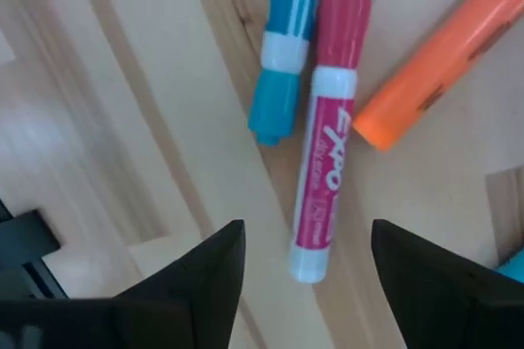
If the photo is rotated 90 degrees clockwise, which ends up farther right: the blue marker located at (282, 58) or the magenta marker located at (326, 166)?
The blue marker
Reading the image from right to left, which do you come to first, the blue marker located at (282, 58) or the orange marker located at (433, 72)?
The orange marker
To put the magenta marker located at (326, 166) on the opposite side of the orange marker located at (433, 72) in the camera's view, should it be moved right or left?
Right
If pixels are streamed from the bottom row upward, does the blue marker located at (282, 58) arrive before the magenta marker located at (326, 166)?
No
